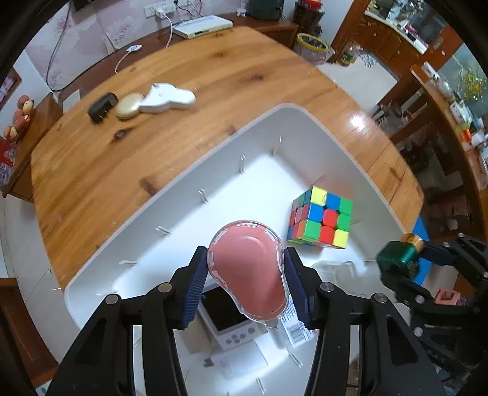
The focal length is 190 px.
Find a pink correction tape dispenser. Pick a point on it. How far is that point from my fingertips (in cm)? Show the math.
Where the fingertips would meet: at (244, 252), depth ≈ 13.1 cm
Pink correction tape dispenser: at (249, 268), depth ≈ 10.5 cm
Ahead = object depth - fingertip depth = 10.5 - 13.1 = -2.6 cm
Right of the fingertips ≈ 0.3 cm
Down from the fingertips ≈ 0.3 cm
Distance = √(ahead² + right² + down²) = √((-2.6)² + 0.3² + 0.3²) = 2.6 cm
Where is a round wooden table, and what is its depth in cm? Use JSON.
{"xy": [121, 158], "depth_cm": 21.8}
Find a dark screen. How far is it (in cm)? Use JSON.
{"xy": [227, 317], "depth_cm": 16.6}
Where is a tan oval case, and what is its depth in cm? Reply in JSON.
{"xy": [130, 106], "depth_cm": 22.2}
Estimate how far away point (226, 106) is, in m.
0.256
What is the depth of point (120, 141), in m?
0.224
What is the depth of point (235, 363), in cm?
15.0
